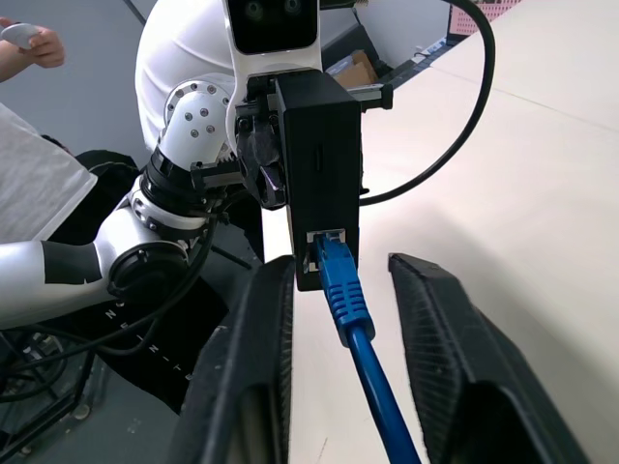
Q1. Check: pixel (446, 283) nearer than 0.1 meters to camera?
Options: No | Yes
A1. Yes

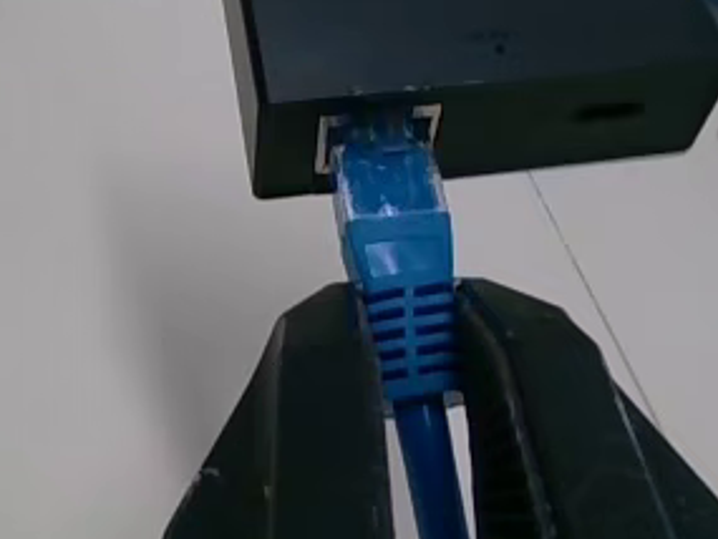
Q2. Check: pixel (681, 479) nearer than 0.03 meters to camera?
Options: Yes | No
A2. No

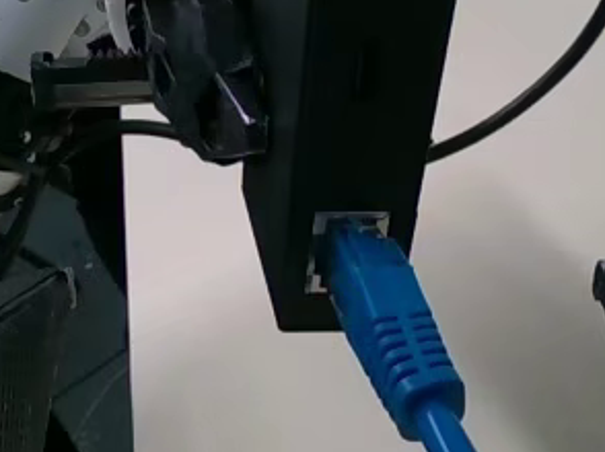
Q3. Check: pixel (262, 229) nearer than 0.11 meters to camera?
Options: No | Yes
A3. No

